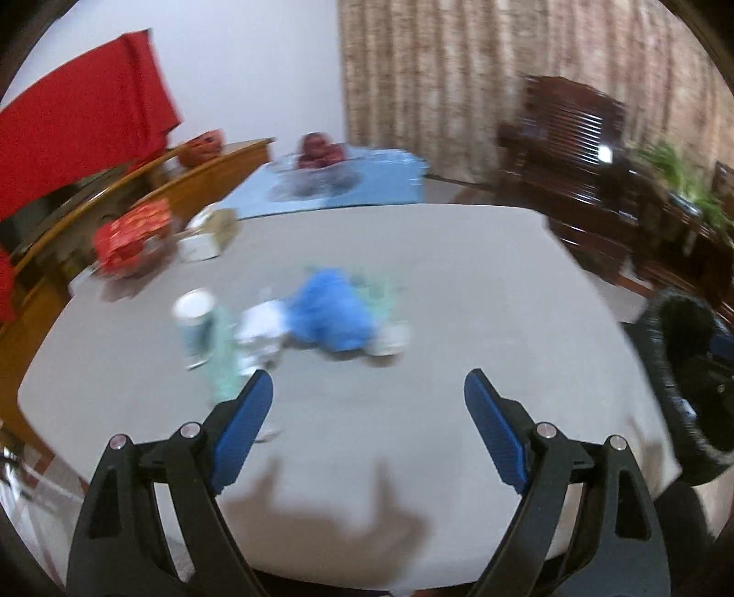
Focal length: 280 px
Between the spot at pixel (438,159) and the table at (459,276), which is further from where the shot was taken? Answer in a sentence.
The spot at pixel (438,159) is farther.
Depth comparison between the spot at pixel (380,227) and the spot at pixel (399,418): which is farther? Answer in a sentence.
I'd go with the spot at pixel (380,227).
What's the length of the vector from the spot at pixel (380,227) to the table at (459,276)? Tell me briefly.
Best guess: 0.193 metres.
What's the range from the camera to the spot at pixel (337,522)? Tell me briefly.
Around 0.176 metres.
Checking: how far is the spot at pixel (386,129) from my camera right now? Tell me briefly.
Around 2.139 metres.
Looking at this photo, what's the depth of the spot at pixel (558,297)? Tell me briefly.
Depth: 0.340 metres.
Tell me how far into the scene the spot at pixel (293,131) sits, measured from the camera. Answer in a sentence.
The spot at pixel (293,131) sits about 1.836 metres away.
